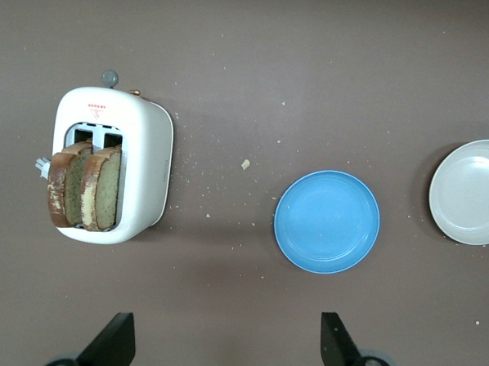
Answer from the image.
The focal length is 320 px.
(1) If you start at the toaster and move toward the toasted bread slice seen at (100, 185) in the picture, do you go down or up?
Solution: Down.
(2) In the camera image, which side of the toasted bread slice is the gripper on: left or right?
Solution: Right.
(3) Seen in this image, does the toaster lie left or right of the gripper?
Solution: Left.
